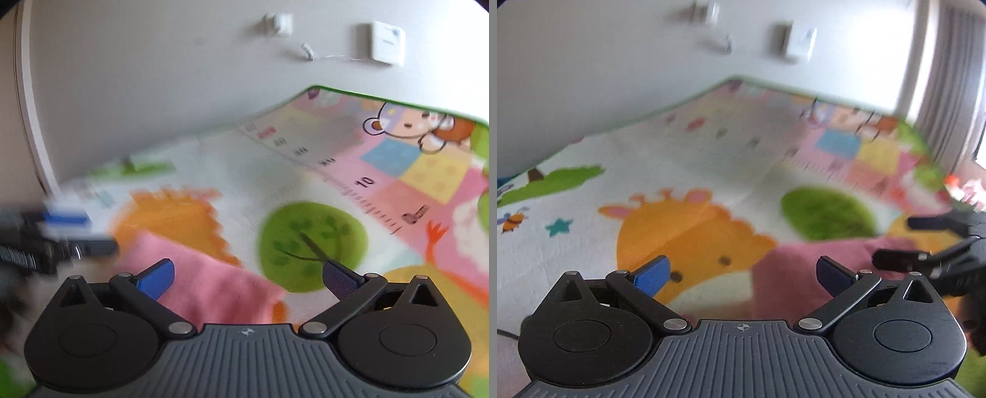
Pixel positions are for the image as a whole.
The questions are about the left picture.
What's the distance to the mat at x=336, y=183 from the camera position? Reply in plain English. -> In camera coordinates, the mat at x=336, y=183 has a depth of 34.1 centimetres.
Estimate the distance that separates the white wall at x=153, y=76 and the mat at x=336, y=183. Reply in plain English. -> In the real scene, the white wall at x=153, y=76 and the mat at x=336, y=183 are separated by 80.4 centimetres, point to point.
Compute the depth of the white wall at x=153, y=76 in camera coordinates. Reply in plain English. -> The camera depth at the white wall at x=153, y=76 is 72.5 centimetres.
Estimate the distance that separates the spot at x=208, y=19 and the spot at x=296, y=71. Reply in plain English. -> Measured point to point, the spot at x=208, y=19 and the spot at x=296, y=71 are 37.8 centimetres apart.
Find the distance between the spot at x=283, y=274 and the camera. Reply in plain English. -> Seen from the camera, the spot at x=283, y=274 lies at a depth of 24.9 centimetres.
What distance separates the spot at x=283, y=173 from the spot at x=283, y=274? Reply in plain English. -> A straight line from the spot at x=283, y=173 to the spot at x=283, y=274 would be 22.6 centimetres long.
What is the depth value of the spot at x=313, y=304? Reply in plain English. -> The spot at x=313, y=304 lies at roughly 20.7 centimetres from the camera.
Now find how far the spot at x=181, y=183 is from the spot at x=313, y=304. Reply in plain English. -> Between the spot at x=313, y=304 and the spot at x=181, y=183, the distance is 39.3 centimetres.
